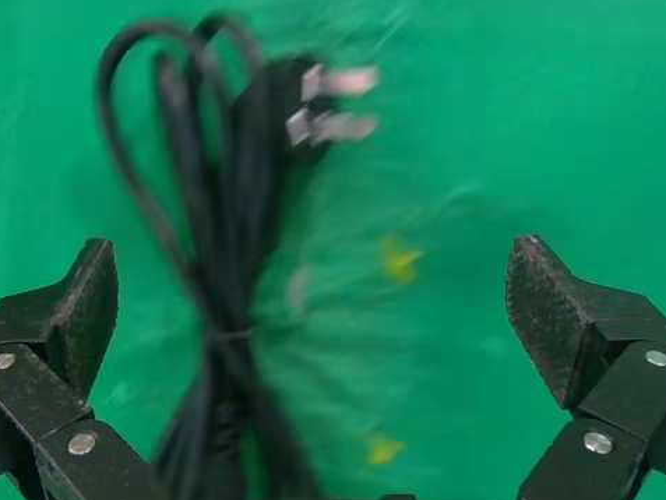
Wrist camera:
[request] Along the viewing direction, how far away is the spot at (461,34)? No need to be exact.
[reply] ~0.19 m
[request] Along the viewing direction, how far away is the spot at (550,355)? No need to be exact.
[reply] ~0.14 m
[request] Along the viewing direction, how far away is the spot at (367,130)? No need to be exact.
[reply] ~0.20 m
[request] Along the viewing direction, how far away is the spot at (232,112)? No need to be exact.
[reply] ~0.19 m
